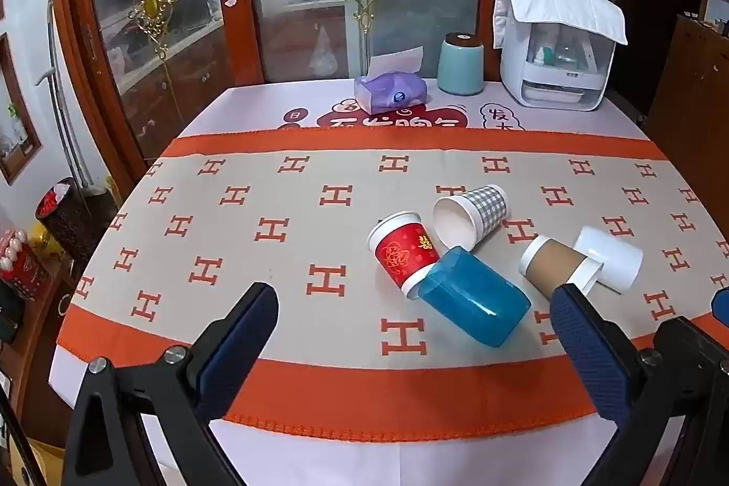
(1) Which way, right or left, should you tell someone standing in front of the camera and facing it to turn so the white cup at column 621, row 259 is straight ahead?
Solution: left
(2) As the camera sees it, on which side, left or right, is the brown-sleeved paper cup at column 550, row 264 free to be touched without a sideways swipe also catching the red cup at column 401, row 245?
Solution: right
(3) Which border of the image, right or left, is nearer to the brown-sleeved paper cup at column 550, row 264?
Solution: right
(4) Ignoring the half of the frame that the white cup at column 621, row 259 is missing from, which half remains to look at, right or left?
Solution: right
